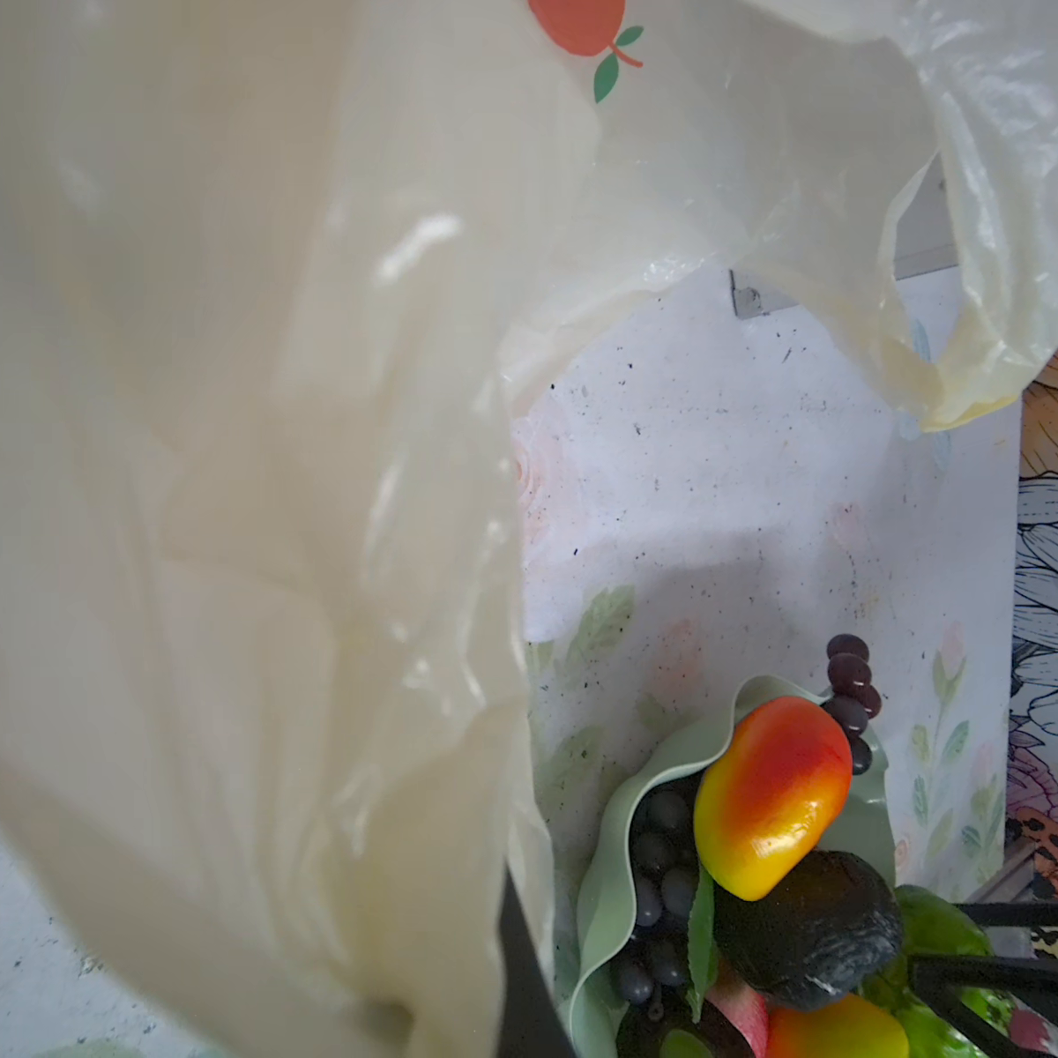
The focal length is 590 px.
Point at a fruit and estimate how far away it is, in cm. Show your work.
Position in the image: (773, 791)
Endpoints: (709, 871), (829, 716)
Size in pixels = √((829 − 709)² + (871 − 716)²) = 196 px
Actual size ≈ 7.8 cm
Depth = focal length × actual size / size in pixels = 590 × 7.8 / 196 = 23.5 cm
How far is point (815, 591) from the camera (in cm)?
39.8
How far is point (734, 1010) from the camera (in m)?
0.28
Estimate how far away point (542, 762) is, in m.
0.29
